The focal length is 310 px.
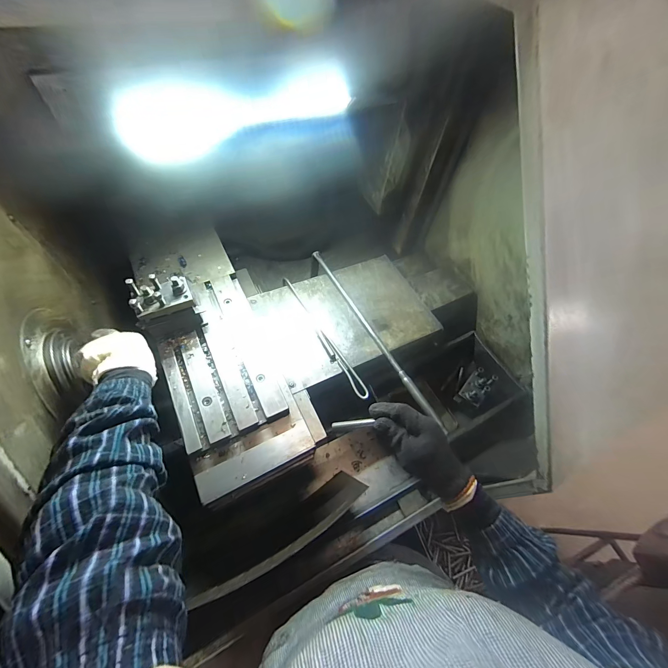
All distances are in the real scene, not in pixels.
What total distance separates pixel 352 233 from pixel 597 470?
1.71 metres

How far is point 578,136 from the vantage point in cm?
28.9

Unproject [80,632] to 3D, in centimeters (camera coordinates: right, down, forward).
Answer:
(-14.4, 17.0, 17.5)

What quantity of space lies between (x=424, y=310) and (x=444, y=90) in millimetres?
507

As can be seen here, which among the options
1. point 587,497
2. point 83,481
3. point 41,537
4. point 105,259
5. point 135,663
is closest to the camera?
point 135,663

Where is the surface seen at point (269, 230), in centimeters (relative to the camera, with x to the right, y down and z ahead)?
(-24.1, -39.0, 116.1)

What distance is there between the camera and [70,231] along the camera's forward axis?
25.45 inches

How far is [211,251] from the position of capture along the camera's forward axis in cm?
75.7

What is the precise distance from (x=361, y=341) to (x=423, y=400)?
198mm

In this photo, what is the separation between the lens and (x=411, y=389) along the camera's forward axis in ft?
2.25

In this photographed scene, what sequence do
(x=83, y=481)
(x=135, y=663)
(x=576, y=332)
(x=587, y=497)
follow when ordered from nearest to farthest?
(x=135, y=663) < (x=83, y=481) < (x=576, y=332) < (x=587, y=497)

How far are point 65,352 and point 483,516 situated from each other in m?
0.64

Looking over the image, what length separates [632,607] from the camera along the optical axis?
76.3 centimetres

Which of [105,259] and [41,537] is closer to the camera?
[41,537]

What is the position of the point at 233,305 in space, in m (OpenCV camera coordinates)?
(-0.225, -0.064, 0.692)

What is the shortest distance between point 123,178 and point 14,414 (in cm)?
62.5

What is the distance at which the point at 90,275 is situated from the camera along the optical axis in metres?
0.68

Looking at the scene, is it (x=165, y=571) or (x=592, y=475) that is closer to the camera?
(x=165, y=571)

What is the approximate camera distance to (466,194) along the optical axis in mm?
860

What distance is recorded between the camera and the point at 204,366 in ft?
1.96

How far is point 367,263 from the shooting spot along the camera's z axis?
0.90 m

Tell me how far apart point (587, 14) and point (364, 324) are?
0.59 metres
